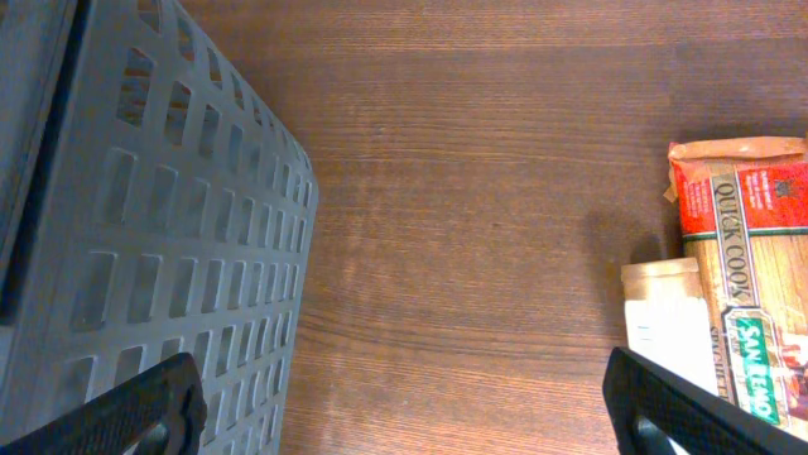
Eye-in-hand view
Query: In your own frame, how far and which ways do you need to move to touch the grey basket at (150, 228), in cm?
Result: 10.1 to the left, then 0.1 up, then 7.5 forward
